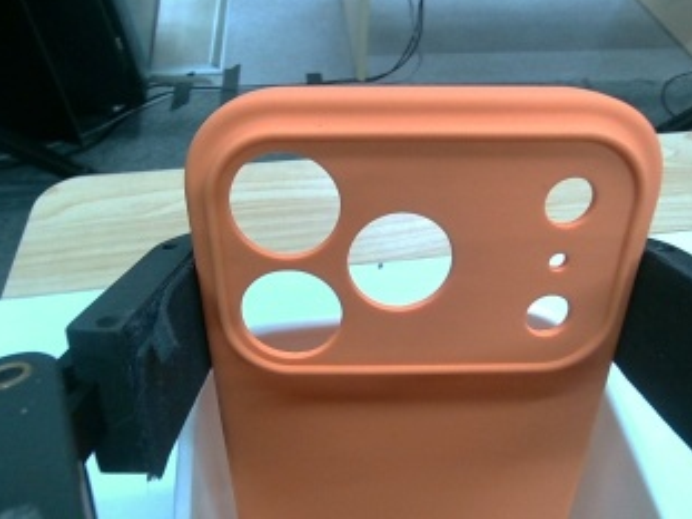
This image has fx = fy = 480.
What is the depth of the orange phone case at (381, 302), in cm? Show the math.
Actual span ≈ 7.5 cm
Endpoints: (203, 302), (626, 302)
Apparent span = 626 − 203 = 423 px
Distance from the camera = focal length × actual span ÷ apparent span = 480 × 7.5 ÷ 423 = 8.5 cm
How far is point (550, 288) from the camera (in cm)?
8.3
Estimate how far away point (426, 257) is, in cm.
27.5
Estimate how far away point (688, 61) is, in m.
1.63
